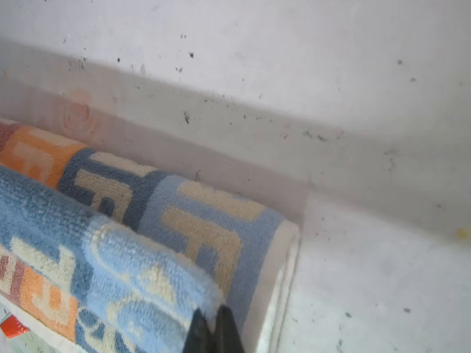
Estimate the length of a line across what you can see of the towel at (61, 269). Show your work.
Physical span: about 11.9 cm
Opposite edges: (40, 334), (101, 152)
Span in the image = sqrt((101 - 40)^2 + (334 - 152)^2) = 192 px
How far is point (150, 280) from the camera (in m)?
0.099
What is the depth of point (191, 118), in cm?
15.9
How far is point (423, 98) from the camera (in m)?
0.112
